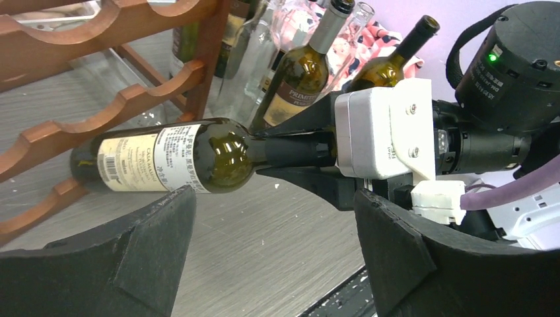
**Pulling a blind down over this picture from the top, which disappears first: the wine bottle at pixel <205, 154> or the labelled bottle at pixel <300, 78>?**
the labelled bottle

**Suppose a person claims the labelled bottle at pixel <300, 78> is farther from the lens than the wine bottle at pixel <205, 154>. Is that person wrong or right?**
right

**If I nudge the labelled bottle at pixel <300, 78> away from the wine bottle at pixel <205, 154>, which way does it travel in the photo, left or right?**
right

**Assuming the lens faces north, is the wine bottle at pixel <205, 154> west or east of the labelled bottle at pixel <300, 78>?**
west

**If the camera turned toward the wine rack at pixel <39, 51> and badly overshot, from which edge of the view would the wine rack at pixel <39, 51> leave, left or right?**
right

